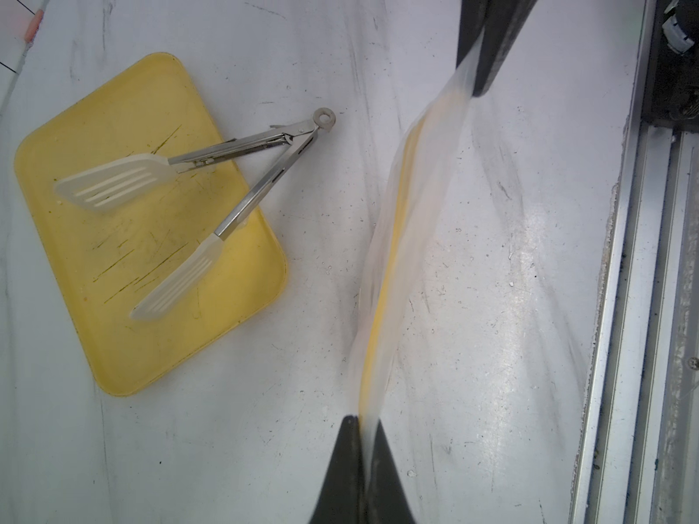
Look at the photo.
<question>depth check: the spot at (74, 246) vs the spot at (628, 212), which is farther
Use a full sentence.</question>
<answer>Seen from the camera, of the spot at (74, 246) and the spot at (628, 212) the further one is the spot at (74, 246).</answer>
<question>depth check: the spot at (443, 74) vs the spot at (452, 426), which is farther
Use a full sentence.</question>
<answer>Seen from the camera, of the spot at (443, 74) and the spot at (452, 426) the further one is the spot at (443, 74).</answer>
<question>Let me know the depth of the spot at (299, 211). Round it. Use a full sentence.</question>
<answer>From the lens, the spot at (299, 211) is about 30 cm away.</answer>
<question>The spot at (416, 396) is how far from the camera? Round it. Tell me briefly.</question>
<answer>The scene depth at the spot at (416, 396) is 27 cm.</answer>
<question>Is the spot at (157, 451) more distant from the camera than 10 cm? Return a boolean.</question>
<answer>True</answer>
